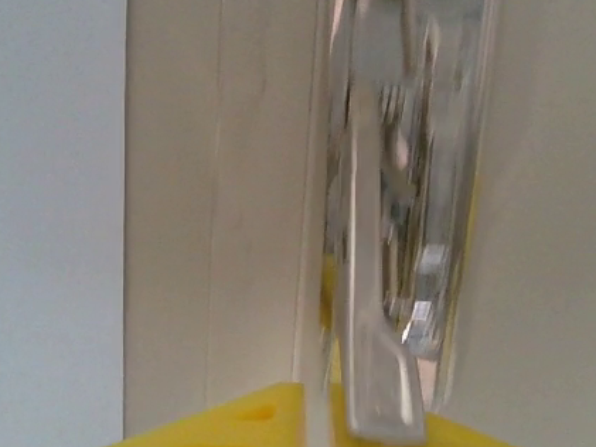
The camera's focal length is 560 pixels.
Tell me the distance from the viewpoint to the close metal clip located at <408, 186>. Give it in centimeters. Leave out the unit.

11.8

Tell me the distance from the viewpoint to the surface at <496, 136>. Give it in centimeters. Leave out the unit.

12.0

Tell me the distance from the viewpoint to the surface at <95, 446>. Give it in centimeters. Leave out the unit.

12.8

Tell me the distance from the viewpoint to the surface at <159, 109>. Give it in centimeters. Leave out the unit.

11.7

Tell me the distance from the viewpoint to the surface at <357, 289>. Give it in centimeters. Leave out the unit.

7.1

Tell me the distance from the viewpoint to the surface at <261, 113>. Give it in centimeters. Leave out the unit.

11.8

